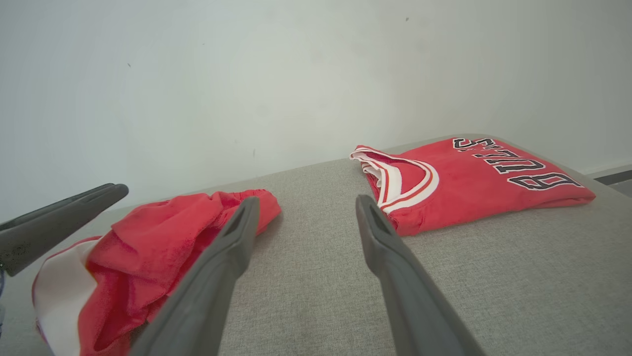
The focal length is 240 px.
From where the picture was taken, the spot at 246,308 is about 20.5 centimetres away.
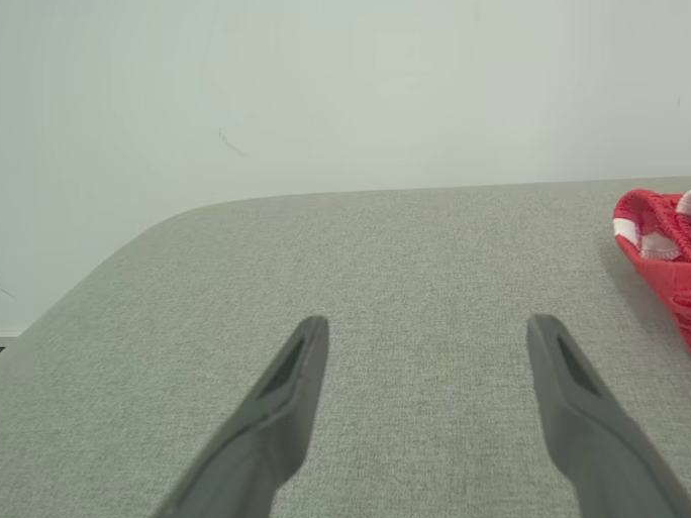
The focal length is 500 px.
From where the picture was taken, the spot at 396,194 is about 47.7 centimetres away.
